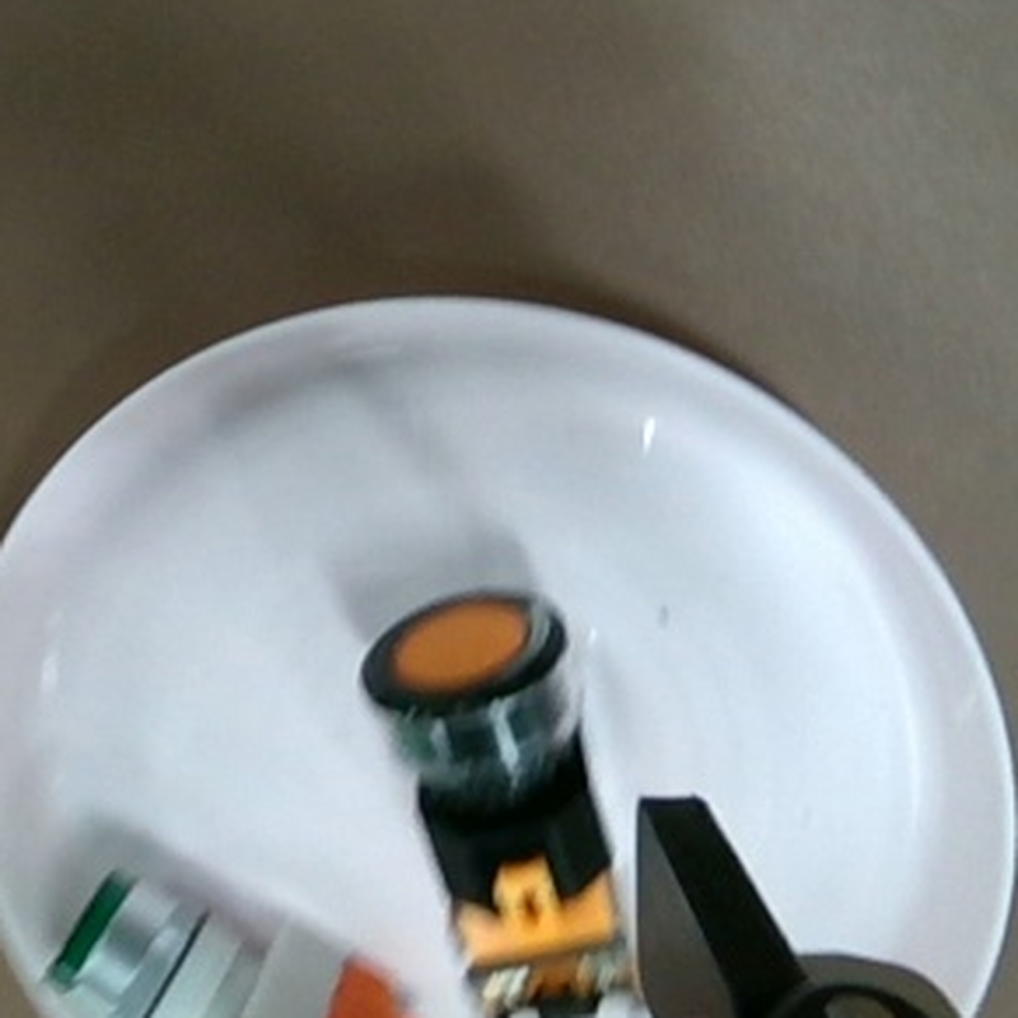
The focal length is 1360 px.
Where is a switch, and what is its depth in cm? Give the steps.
Position in the image: (484, 704)
Edges: (453, 595), (536, 1017)
Apparent span = √((536 − 453)² + (1017 − 595)²) = 430 px
Real span ≈ 6.9 cm
Distance = focal length × real span ÷ apparent span = 1360 × 6.9 ÷ 430 = 21.8 cm
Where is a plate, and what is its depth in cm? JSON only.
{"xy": [774, 540], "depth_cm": 22.4}
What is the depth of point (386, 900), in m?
0.25
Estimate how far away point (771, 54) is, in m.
0.22
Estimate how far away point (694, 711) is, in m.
0.23
